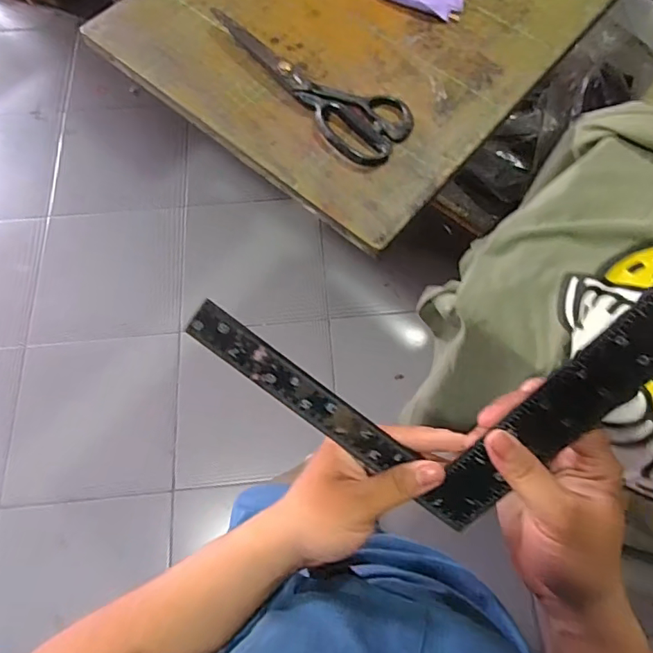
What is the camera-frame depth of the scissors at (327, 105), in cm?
48.2
